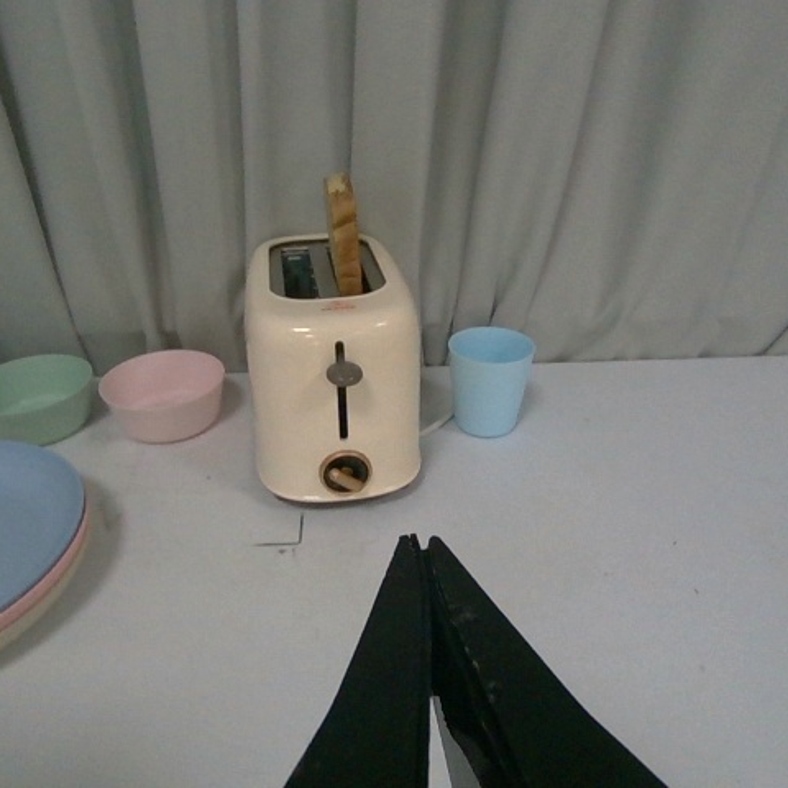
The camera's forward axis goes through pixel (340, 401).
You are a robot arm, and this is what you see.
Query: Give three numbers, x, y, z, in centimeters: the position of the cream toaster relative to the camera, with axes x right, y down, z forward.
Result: -0.5, -2.9, 45.2
